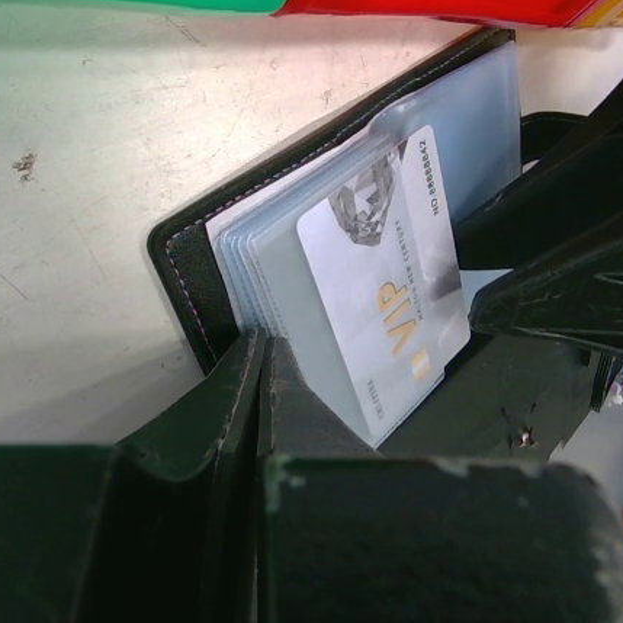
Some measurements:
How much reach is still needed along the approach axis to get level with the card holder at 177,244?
The card holder at 177,244 is 0.6 centimeters ahead.
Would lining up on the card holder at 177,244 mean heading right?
No
